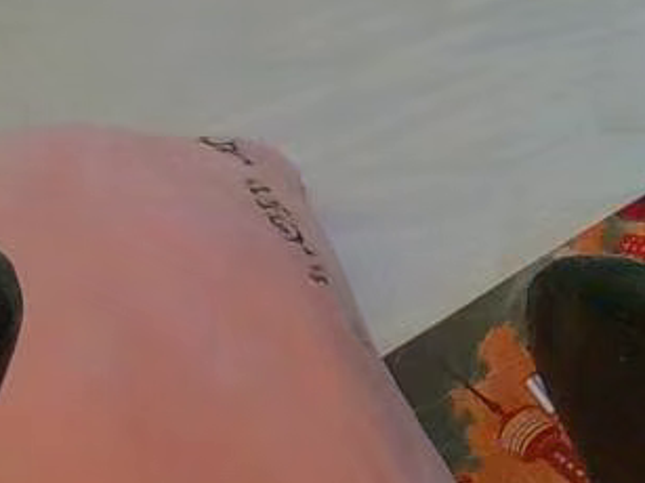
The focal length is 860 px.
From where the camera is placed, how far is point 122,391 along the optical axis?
0.21 metres

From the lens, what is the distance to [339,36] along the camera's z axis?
51.7 centimetres

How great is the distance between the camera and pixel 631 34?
43.9 cm

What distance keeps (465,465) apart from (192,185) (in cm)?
13.3

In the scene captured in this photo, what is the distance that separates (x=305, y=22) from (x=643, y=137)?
22.7cm

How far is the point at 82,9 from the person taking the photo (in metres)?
0.65

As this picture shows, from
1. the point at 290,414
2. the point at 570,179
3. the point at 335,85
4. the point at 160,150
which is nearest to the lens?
the point at 290,414

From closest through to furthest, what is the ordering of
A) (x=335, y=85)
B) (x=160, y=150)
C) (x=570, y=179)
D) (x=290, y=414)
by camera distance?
(x=290, y=414)
(x=160, y=150)
(x=570, y=179)
(x=335, y=85)

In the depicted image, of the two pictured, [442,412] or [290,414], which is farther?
[442,412]

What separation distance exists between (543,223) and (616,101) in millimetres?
78

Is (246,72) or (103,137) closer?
(103,137)

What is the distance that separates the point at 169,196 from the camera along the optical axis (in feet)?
0.90

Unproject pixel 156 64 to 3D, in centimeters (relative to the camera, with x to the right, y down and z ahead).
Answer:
(-11.2, -12.0, 56.4)

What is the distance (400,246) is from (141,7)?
334 mm

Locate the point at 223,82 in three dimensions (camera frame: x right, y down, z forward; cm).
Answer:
(-6.1, -9.8, 52.4)

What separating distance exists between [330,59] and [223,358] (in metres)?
0.32

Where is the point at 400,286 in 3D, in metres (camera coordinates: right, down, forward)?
(0.033, 0.019, 0.377)

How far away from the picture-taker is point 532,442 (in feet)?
0.99

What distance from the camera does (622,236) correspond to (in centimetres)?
34.9

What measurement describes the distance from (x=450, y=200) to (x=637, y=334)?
1.040 ft

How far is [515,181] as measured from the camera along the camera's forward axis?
0.40 m

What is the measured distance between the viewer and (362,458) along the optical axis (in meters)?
0.21

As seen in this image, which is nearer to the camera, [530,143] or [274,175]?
[274,175]
